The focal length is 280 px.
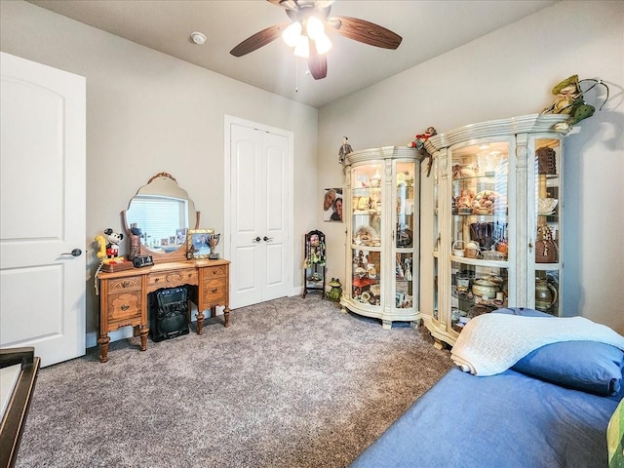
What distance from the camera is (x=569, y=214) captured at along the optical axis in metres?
2.23

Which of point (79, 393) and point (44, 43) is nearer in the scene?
point (79, 393)

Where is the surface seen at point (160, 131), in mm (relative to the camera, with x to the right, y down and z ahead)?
(-1635, -1109, 3025)

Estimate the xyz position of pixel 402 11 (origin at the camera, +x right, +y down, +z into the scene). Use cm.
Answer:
(75, -185, 233)

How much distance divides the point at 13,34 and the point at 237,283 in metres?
3.03

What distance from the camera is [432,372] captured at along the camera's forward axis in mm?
2188

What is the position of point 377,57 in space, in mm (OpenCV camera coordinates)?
(707, -1901, 3014)

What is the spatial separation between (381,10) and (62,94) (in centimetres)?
268

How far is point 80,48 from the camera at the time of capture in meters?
2.55

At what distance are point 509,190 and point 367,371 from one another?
1.83m

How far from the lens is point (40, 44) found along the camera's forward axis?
2371 millimetres

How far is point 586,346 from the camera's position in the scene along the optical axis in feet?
3.88

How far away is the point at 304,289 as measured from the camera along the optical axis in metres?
4.19

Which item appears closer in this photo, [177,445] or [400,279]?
[177,445]

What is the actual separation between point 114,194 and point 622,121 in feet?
13.9

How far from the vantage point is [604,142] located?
207 cm

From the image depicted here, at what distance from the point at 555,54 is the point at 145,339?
4243 mm

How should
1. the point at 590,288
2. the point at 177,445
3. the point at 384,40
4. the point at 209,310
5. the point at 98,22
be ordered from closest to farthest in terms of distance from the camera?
the point at 177,445 → the point at 384,40 → the point at 590,288 → the point at 98,22 → the point at 209,310

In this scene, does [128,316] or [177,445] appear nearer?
[177,445]

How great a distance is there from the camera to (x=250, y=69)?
10.9 ft

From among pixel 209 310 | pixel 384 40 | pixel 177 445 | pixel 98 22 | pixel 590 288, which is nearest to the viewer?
pixel 177 445

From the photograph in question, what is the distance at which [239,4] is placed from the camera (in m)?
2.26

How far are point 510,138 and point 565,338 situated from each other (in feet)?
5.28
